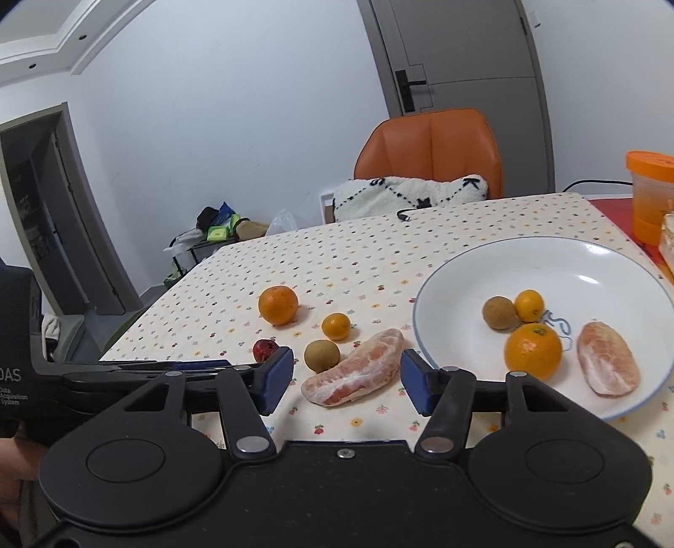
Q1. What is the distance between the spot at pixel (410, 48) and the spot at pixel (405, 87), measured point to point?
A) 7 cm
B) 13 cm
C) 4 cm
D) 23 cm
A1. D

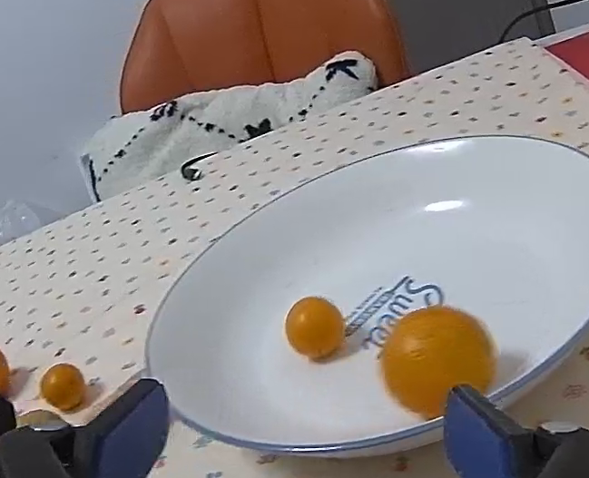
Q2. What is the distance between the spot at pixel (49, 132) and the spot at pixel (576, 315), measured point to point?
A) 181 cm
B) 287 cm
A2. A

